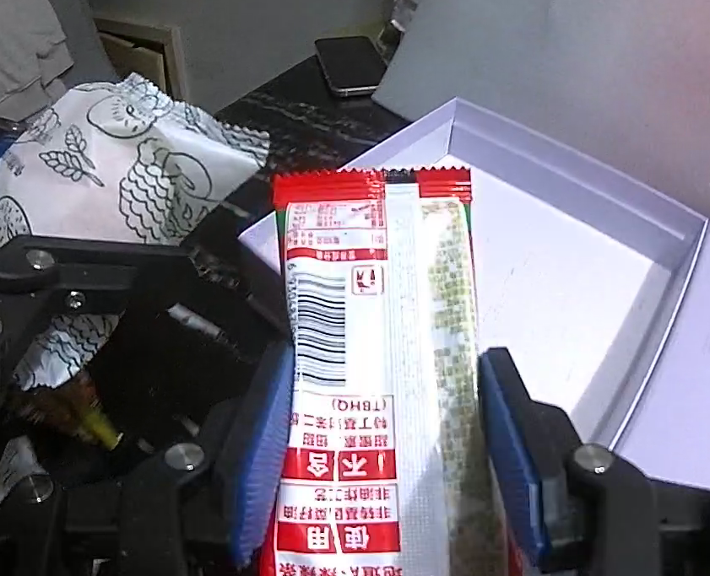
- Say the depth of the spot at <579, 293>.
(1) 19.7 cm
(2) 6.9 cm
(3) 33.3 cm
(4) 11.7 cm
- (3) 33.3 cm
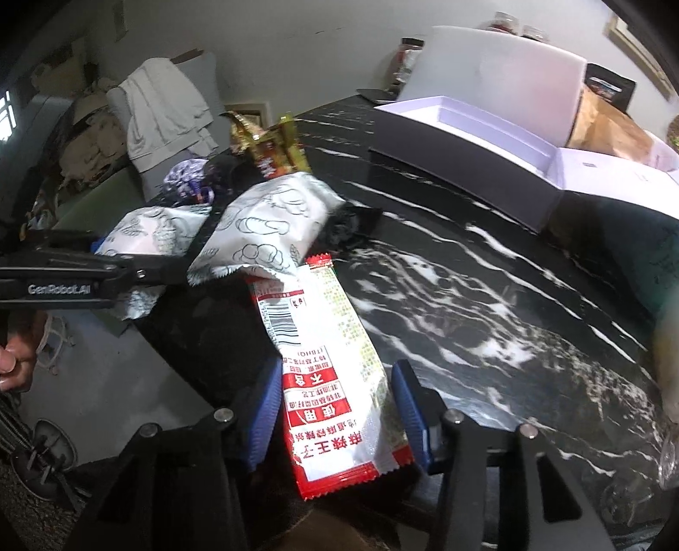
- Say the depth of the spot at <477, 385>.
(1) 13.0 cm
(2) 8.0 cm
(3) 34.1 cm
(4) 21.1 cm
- (1) 13.0 cm
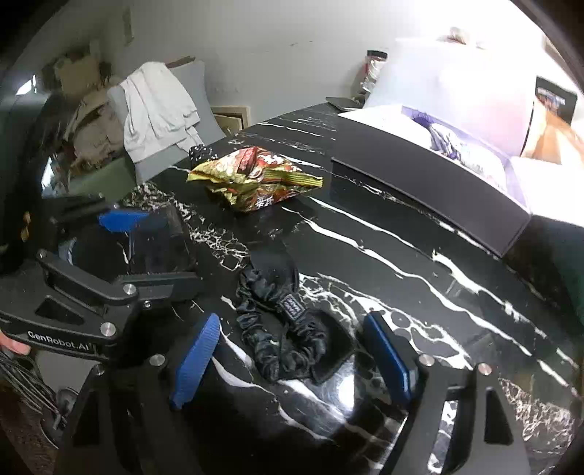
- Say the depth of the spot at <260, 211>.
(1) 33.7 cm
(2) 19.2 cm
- (2) 19.2 cm
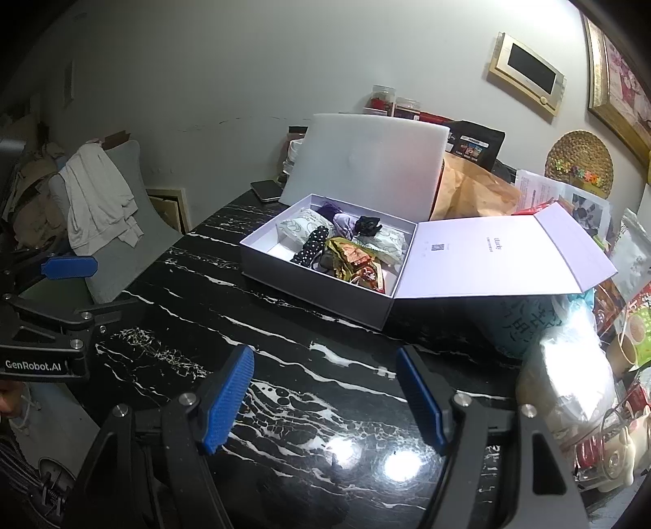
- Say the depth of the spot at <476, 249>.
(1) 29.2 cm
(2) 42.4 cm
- (1) 29.2 cm
